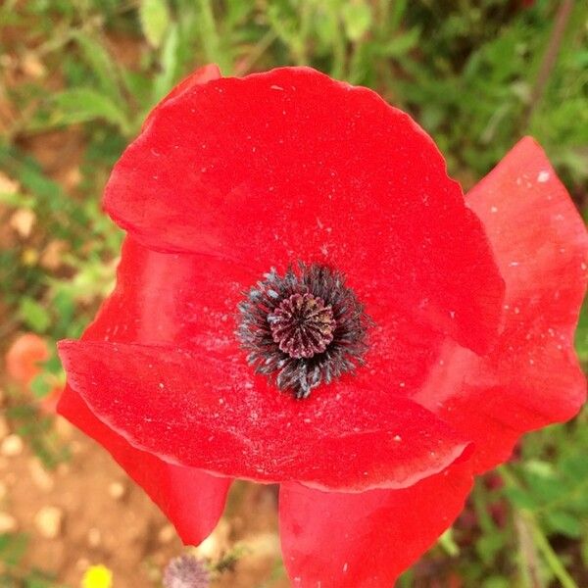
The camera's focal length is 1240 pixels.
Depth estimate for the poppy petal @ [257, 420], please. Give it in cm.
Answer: 17.6 centimetres
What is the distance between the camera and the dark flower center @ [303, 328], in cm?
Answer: 19.0 centimetres
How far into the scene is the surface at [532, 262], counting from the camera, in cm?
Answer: 17.2 centimetres
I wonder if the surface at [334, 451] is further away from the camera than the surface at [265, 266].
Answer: no
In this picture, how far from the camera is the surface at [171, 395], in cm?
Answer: 17.0 centimetres
